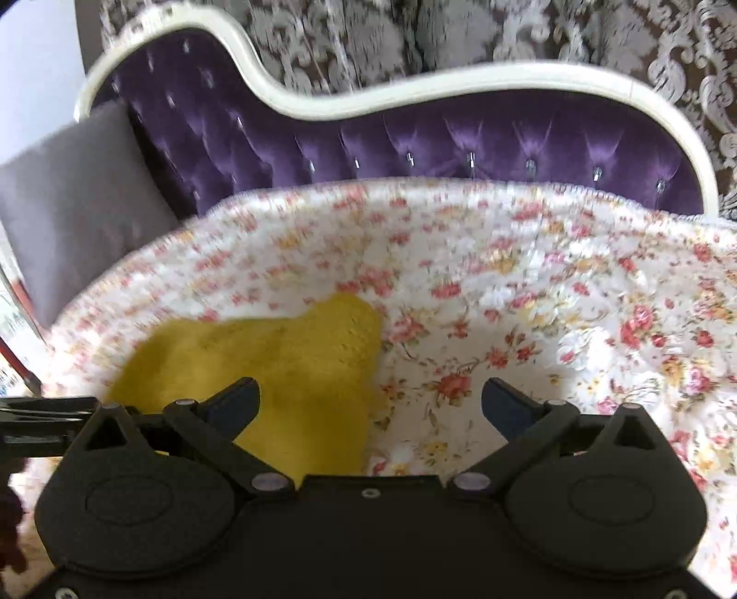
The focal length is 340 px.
Camera distance of the floral sheet near (553, 286) in millimeters? Digits only.
=> 252
Could you estimate how far pixel (383, 340) is from the camera in millimeters? Digits only.
=> 247
Pixel (418, 269) and the floral sheet near (553, 286): distance in millimeters? Digits only.
=> 123
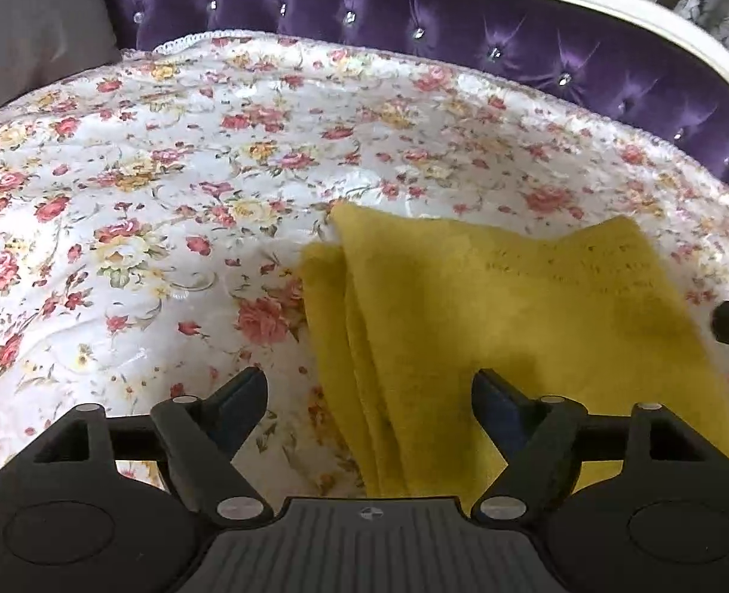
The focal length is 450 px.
Camera distance of the folded mustard-yellow knit garment near (495, 307) in millimeters? Digits only.
=> 183
Could you estimate how far the floral sheet near (137, 211) is from the camera in millimeters? Digits only.
=> 233
The floral sheet near (137, 211) and the folded mustard-yellow knit garment near (495, 307): distance in millimeters? Digits only.
=> 202
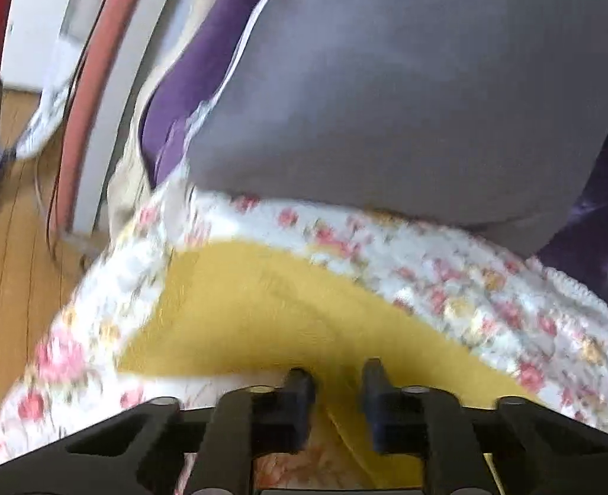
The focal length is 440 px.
Camera distance of the grey cushion near (421, 62) in millimeters? Digits only.
=> 223
Could you estimate how far pixel (278, 354) is from the camera in millimeters? Digits only.
=> 181
The grey cushion near (421, 62) and pixel (356, 154): distance in millimeters? Digits only.
=> 64
